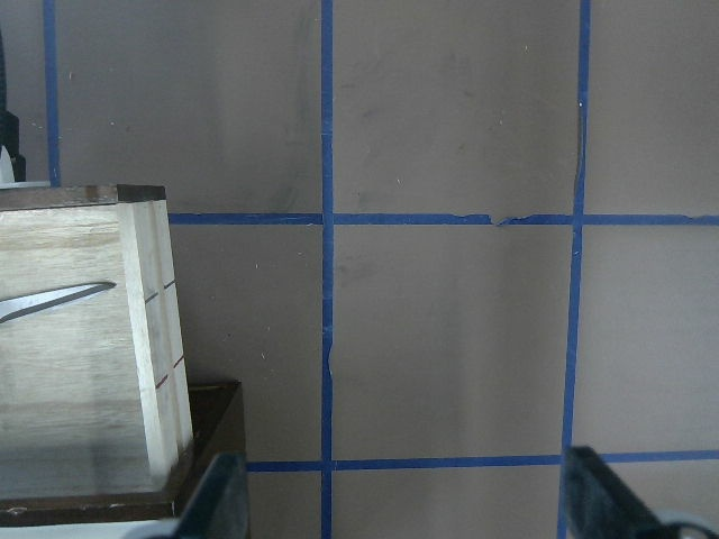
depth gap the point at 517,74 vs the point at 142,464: 114mm
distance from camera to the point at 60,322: 365mm
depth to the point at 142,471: 366mm
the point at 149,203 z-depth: 336mm
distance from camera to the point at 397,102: 476mm
